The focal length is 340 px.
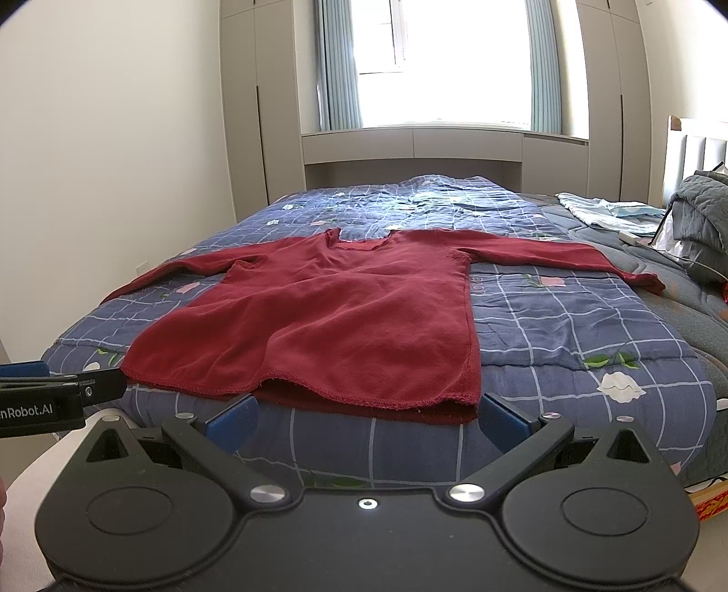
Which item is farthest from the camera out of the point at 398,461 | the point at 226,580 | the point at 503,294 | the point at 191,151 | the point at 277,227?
the point at 191,151

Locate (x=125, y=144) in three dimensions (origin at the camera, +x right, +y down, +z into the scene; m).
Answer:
(-1.133, -0.787, 1.131)

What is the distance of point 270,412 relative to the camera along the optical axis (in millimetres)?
262

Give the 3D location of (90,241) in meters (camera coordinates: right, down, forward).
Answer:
(-1.162, -0.299, 1.040)

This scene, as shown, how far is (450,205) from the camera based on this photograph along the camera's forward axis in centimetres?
93.9

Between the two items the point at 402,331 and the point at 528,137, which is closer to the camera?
the point at 402,331

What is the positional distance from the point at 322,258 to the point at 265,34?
6.769ft

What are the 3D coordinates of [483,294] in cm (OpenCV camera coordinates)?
(14.9, -2.5, 42.5)

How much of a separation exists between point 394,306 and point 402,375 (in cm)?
10.5

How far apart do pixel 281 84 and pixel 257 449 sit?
7.201 feet

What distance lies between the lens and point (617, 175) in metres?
1.66

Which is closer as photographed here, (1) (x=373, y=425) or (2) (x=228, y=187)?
(1) (x=373, y=425)

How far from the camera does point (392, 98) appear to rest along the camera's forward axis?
2231 millimetres

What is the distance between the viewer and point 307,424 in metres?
0.26

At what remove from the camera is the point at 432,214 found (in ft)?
2.82

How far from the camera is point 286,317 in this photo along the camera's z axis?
1.228 feet

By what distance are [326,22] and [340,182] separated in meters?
1.33

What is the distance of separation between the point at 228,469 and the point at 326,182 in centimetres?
241.0

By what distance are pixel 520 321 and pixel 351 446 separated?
228 mm

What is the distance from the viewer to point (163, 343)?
0.34 meters

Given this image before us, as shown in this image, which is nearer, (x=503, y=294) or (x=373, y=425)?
(x=373, y=425)

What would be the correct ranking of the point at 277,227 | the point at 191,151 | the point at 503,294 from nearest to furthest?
the point at 503,294, the point at 277,227, the point at 191,151

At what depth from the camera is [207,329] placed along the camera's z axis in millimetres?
355
